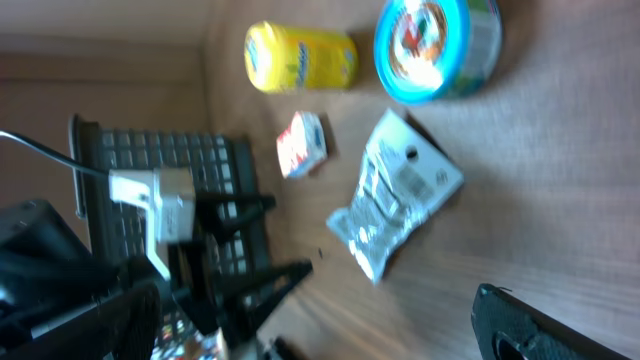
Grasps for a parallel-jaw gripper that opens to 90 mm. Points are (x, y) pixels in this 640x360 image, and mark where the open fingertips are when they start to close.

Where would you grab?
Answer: [[351, 197], [396, 269]]

